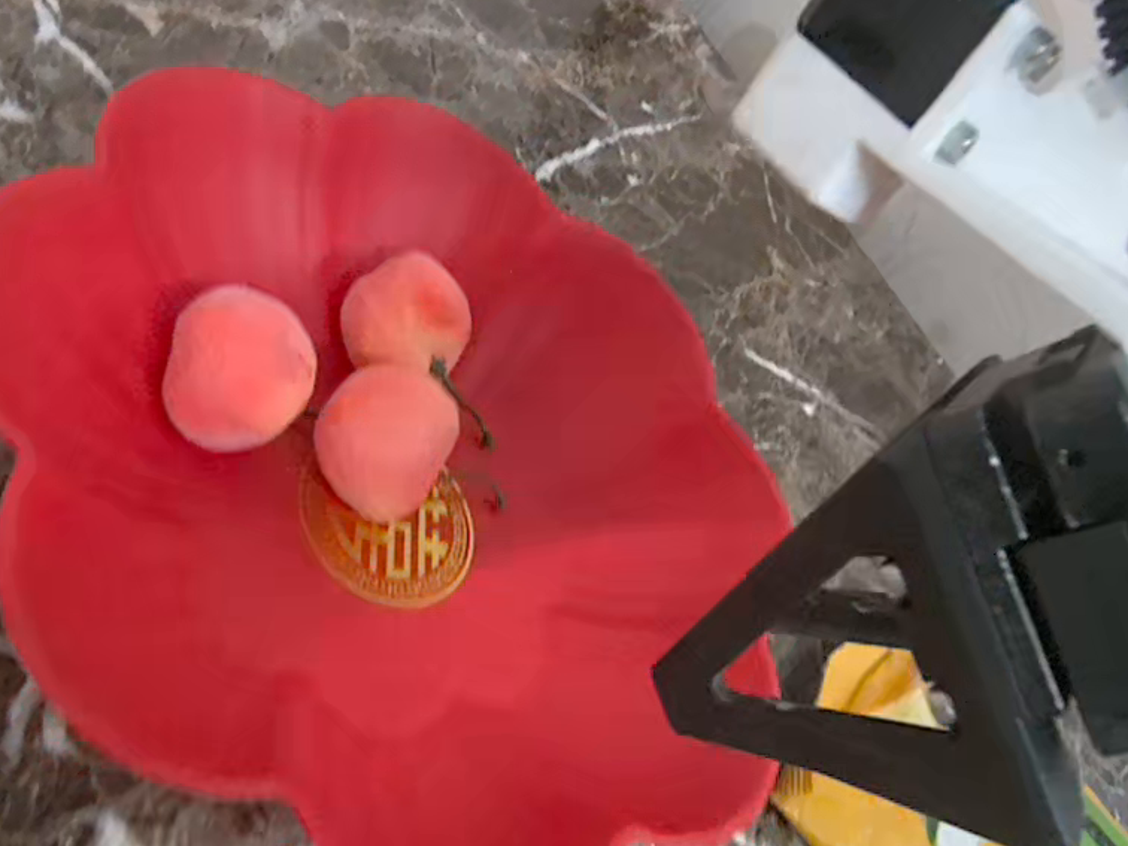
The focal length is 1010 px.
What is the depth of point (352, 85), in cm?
42.3
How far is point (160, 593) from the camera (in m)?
0.253
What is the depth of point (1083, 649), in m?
0.151
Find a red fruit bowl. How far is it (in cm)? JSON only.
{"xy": [466, 743], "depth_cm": 28.4}
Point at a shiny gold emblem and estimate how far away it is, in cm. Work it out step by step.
Location: (397, 563)
Edges: (304, 529), (473, 546)
Size in the image = sqrt((473 - 304)^2 + (546 - 529)^2) = 170 px
True size ≈ 5.5 cm
Distance from the camera = focal length * true size / size in the image = 1010 * 5.5 / 170 = 32.7 cm
